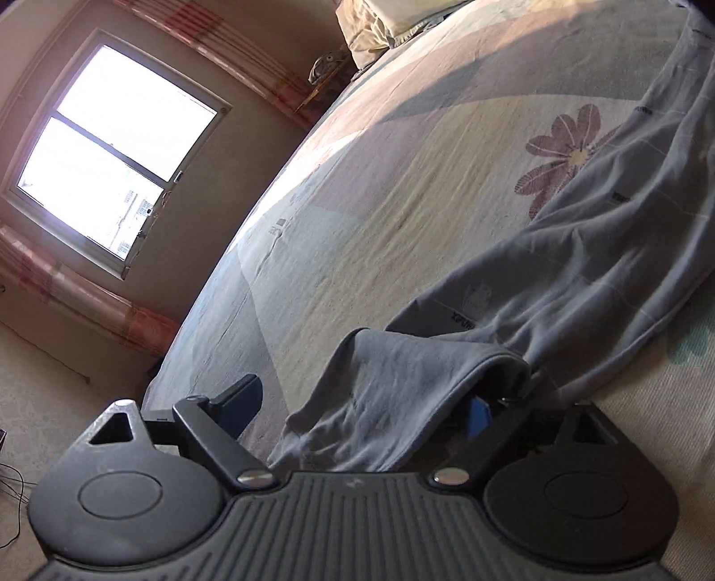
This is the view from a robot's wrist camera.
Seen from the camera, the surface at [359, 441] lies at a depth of 16.0 cm.
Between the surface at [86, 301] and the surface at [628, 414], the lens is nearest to the surface at [628, 414].
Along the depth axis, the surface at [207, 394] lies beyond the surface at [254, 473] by 40.0 cm.
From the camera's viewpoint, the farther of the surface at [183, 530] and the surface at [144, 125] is the surface at [144, 125].
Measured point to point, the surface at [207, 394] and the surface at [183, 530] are 47.3 cm apart.
